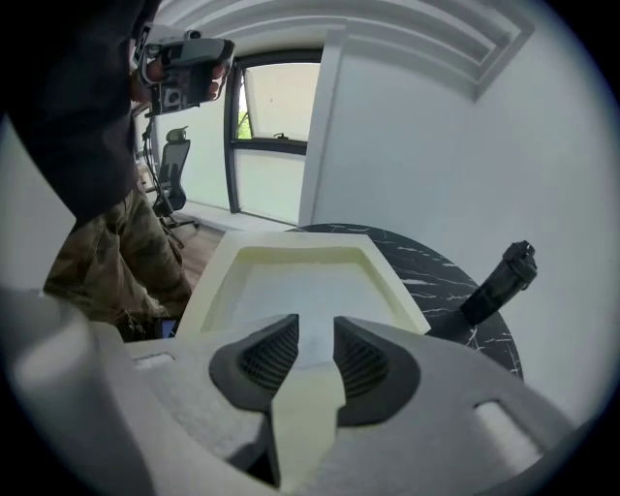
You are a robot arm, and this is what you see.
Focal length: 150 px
Tell which is farther away: the spot at pixel (384, 211) or the spot at pixel (242, 205). Answer in a sentence. When the spot at pixel (384, 211) and the spot at pixel (242, 205) are compared by camera distance, the farther is the spot at pixel (242, 205).
Please report the distance between the lens and the spot at pixel (380, 179). Answer in a sentence. From the lens, the spot at pixel (380, 179) is about 919 millimeters away.
Kindly provide the distance between the spot at pixel (314, 180) and the spot at pixel (247, 207). Answer in a sentence. Taking depth into account, the spot at pixel (314, 180) and the spot at pixel (247, 207) are 1161 millimeters apart.
What's the distance from my viewpoint to the spot at pixel (247, 207)? Answer in a sentence. The spot at pixel (247, 207) lies at roughly 1816 millimeters from the camera.
The spot at pixel (244, 129) is less than 600 millimeters from camera, true? No.
